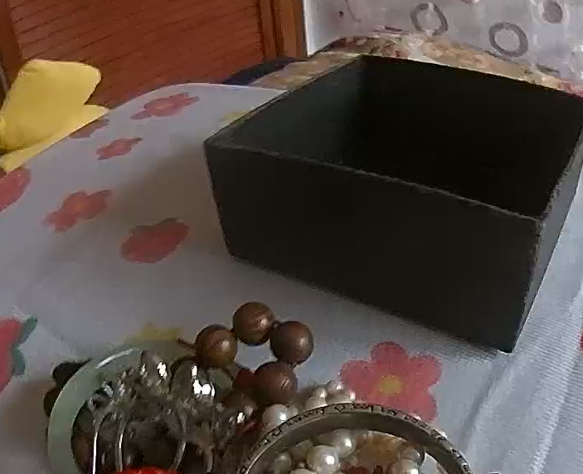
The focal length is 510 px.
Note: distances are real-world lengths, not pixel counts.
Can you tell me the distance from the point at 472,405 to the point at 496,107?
152 mm

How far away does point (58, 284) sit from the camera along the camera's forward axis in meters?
0.233

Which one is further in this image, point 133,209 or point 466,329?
point 133,209

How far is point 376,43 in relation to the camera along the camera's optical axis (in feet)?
4.148

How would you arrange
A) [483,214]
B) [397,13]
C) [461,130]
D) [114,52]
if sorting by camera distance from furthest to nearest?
[397,13]
[114,52]
[461,130]
[483,214]

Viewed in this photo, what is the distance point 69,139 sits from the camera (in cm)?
40.0

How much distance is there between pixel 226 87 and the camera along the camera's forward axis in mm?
429

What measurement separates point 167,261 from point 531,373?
16.2 cm

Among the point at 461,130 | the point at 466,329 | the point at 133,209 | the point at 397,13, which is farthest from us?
the point at 397,13

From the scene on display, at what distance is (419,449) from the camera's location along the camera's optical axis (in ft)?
0.361

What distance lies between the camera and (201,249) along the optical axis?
9.27 inches

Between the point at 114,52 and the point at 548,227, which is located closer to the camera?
the point at 548,227

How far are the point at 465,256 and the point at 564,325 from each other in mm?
59

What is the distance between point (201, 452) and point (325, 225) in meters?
0.087

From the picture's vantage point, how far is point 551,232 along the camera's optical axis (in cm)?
15.5

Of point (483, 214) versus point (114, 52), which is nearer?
point (483, 214)

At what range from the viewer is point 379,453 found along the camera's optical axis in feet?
0.375

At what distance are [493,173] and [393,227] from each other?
0.371 ft

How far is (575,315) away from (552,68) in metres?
1.929

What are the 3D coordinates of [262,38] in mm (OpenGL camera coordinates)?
(-86, 530, -1286)

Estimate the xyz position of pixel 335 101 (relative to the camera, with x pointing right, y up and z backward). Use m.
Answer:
(0.021, 0.070, -0.257)

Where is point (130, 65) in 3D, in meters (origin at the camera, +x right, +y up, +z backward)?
(-0.328, 0.360, -0.972)

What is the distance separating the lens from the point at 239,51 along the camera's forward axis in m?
1.230
